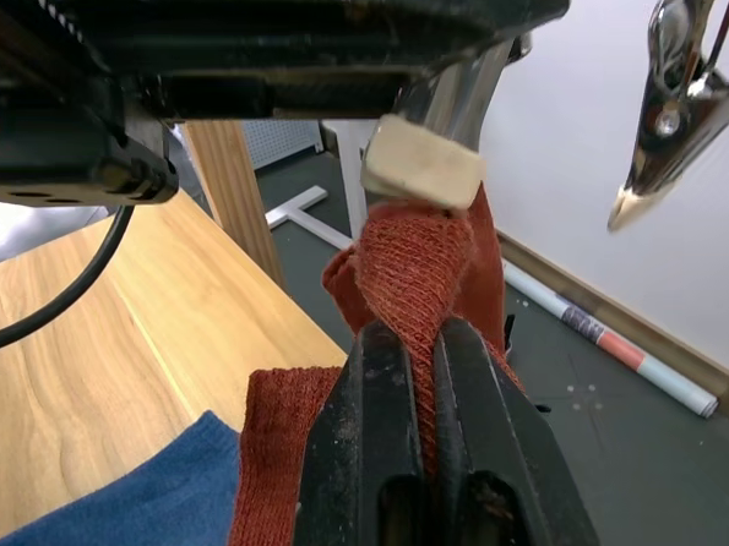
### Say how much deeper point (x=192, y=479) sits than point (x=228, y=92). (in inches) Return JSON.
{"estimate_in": 6.5}

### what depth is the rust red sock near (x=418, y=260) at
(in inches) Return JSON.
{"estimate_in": 3.4}

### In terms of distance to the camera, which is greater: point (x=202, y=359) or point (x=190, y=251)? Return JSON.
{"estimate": "point (x=190, y=251)"}

